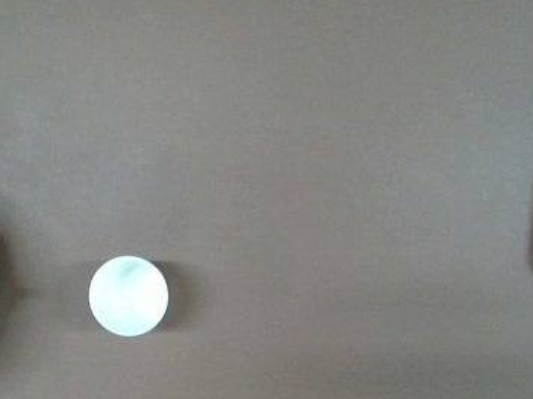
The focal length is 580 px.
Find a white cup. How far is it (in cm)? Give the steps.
Location: (130, 288)
Edge pixels: (128, 256), (128, 335)
Size in the image = 335 − 256 = 79 px
True size ≈ 7.7 cm
Depth = focal length × true size ÷ size in the image = 580 × 7.7 ÷ 79 = 56.5 cm
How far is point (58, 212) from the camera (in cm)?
63.6
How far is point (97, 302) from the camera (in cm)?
56.0
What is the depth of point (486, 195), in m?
0.618
